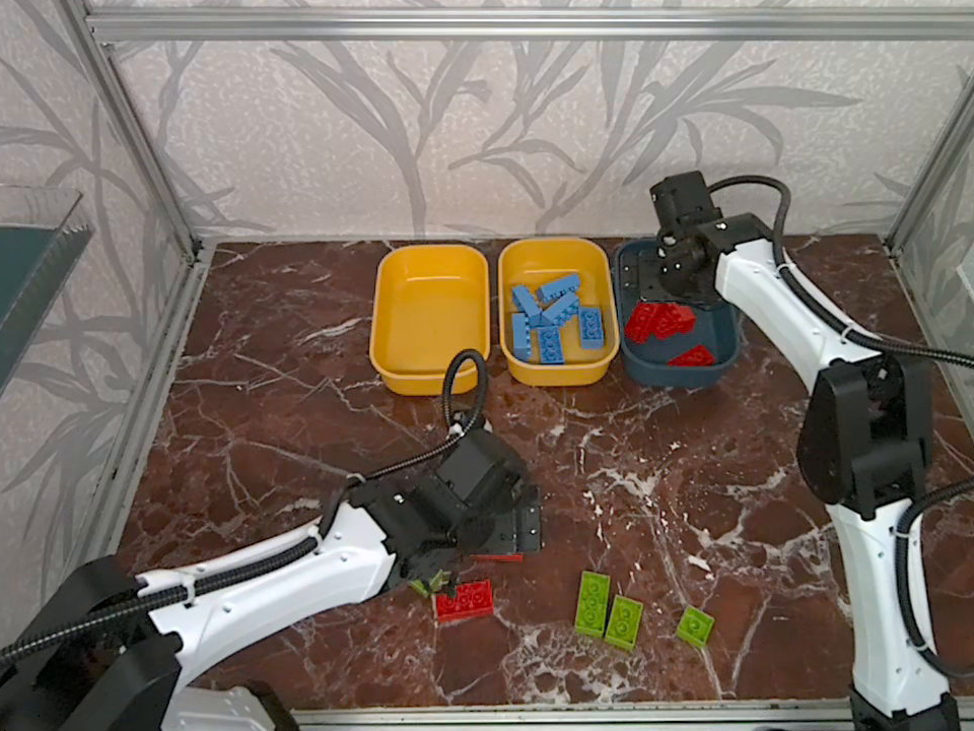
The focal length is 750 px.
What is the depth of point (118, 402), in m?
1.075
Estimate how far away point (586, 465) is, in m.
0.977
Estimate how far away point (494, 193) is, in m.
1.203
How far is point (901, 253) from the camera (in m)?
1.264
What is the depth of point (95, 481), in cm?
100.9
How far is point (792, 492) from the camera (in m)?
0.950
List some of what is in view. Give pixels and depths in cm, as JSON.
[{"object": "small green lego brick", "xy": [695, 626], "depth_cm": 82.8}]
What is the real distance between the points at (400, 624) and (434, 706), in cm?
9.4
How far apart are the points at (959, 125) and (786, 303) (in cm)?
61.3
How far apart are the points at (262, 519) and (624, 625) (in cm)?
45.6
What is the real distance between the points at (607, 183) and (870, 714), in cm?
78.6
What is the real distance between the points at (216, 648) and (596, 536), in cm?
53.5
